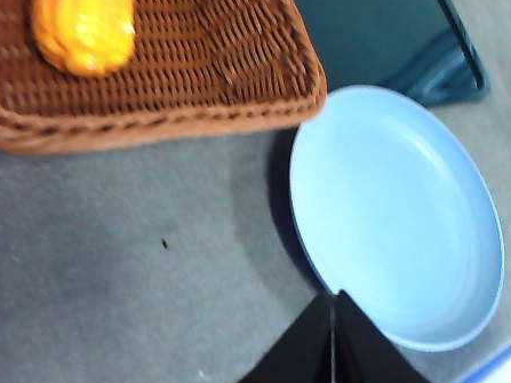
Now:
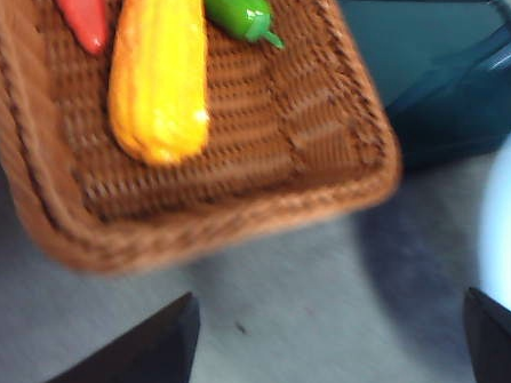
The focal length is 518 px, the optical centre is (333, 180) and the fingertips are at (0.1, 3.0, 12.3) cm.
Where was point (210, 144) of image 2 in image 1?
[138, 67]
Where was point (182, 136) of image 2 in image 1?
[106, 42]
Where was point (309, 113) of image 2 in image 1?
[241, 47]
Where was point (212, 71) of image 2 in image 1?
[142, 2]
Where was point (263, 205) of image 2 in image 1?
[189, 110]
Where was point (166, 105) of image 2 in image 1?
[91, 11]
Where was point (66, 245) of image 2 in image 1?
out of view
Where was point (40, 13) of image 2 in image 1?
out of view
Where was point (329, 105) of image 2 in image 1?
[261, 39]
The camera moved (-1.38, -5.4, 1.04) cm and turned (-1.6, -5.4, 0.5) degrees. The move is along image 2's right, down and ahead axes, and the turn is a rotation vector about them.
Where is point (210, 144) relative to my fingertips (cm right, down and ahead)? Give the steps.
Match in image 1: (138, 67)
Lens distortion: small
Corrected for the turn = (138, 67) rotated by (1.6, 5.4, -0.5) degrees = (190, 57)
Shift in y = 57 - 144 = -87 px
Pixels from centre = 57 - 180 = -123 px
Depth = (focal length · move down - pixels from centre · move ahead) / shift = (518 · (-5.4) - (-123) · 1.04) / (-87) = (-2797.2 - (-127.92)) / (-87) = -2669.28 / (-87) = 30.7 cm
Right of the camera = (x - centre x) · depth / focal length = (210 - 333) · 30.7 / 518 = -7.3 cm
Down from the camera = (y - centre y) · depth / focal length = (144 - 180) · 30.7 / 518 = -2.1 cm
From the fingertips = (right, down, depth) - fingertips = (-7.3, -2.1, 30.7) - (0.1, 3.0, 12.3) = (-7.4, -5.1, 18.4) cm
Would the fingertips close on that exact spot? no
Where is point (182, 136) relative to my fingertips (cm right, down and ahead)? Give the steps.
Match in image 1: (106, 42)
Lens distortion: small
Corrected for the turn = (106, 42) rotated by (1.6, 5.4, -0.5) degrees = (159, 33)
Shift in y = 33 - 136 = -103 px
Pixels from centre = 33 - 180 = -147 px
Depth = (focal length · move down - pixels from centre · move ahead) / shift = (518 · (-5.4) - (-147) · 1.04) / (-103) = (-2797.2 - (-152.88)) / (-103) = -2644.32 / (-103) = 25.7 cm
Right of the camera = (x - centre x) · depth / focal length = (182 - 333) · 25.7 / 518 = -7.5 cm
Down from the camera = (y - centre y) · depth / focal length = (136 - 180) · 25.7 / 518 = -2.2 cm
From the fingertips = (right, down, depth) - fingertips = (-7.5, -2.2, 25.7) - (0.1, 3.0, 12.3) = (-7.6, -5.2, 13.4) cm
Would the fingertips close on that exact spot? no
